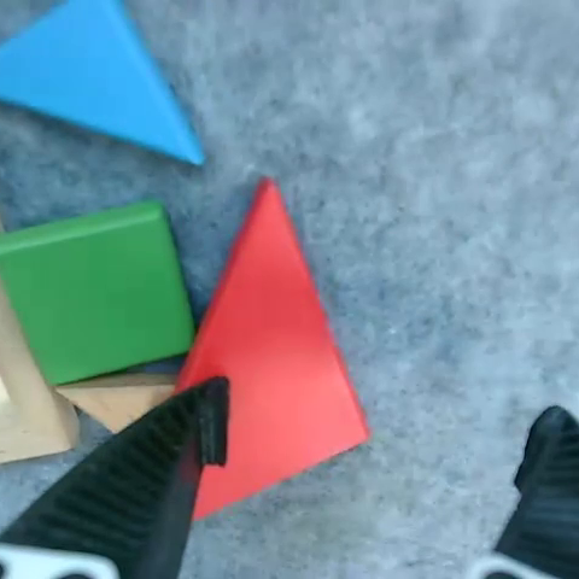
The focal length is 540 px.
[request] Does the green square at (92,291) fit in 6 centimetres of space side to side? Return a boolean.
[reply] true
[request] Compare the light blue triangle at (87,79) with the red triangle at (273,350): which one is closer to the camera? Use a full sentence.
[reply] Between the light blue triangle at (87,79) and the red triangle at (273,350), the one more in the foreground is the light blue triangle.
